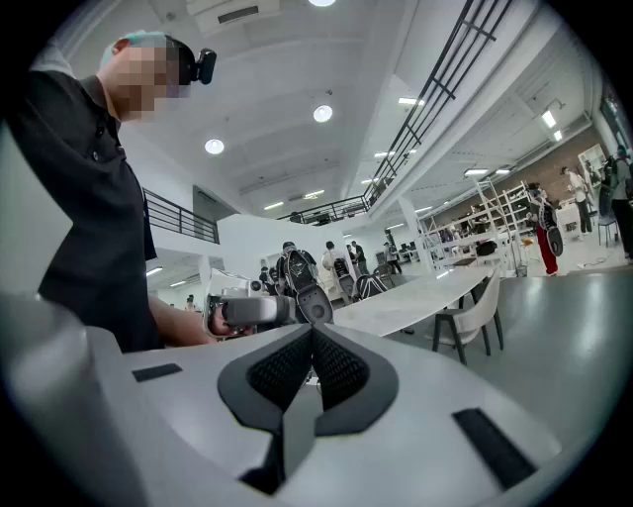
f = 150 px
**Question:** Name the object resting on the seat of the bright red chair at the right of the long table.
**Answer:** The chair there is white, not red, and no object is plainly visible on its seat.

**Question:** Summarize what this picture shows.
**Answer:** A fisheye view past a gripper with dark textured fingers shows a person in a dark top with a head-mounted device in a bright, high-ceilinged indoor space with tables, chairs, equipment and other people.

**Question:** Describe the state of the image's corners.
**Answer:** Dark, from fisheye vignetting

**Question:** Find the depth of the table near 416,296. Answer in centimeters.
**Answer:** around 87 cm

